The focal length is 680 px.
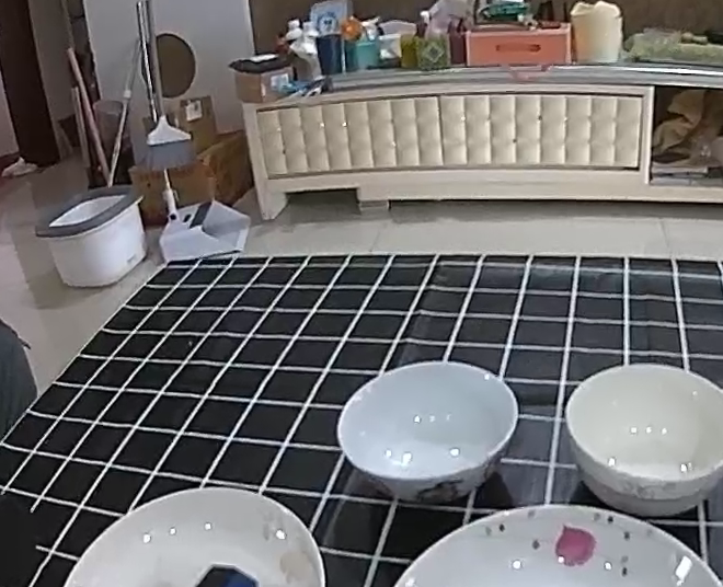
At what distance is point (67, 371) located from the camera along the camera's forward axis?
2.208 feet

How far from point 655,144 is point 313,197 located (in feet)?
3.530

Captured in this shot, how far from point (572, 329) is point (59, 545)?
18.60 inches

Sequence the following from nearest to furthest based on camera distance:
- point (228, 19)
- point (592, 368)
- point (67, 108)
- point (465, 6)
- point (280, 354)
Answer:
point (592, 368) → point (280, 354) → point (465, 6) → point (228, 19) → point (67, 108)

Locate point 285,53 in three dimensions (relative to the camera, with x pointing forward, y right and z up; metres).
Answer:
(1.901, -0.253, 0.705)

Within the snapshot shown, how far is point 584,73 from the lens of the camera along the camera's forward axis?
63.60 inches

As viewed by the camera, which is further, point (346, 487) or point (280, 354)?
point (280, 354)

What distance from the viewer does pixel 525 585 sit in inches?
13.77

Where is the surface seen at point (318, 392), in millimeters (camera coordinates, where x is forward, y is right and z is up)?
(564, -37, -82)

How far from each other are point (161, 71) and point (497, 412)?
2.254 metres

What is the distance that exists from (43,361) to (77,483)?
1277 millimetres

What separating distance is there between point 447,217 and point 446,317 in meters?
1.298

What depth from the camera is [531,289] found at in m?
0.649

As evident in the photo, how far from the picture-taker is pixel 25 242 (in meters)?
2.501

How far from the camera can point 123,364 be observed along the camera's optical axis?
66.4 centimetres

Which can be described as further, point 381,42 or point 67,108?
point 67,108

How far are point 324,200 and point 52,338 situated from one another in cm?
94.4

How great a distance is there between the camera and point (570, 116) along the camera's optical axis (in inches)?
66.98

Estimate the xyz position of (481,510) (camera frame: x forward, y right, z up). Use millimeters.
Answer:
(418, 76, -142)

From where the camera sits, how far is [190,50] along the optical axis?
2255 mm

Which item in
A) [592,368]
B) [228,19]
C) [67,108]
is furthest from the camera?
[67,108]

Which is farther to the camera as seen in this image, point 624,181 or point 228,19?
point 228,19

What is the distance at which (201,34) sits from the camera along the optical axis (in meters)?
2.220
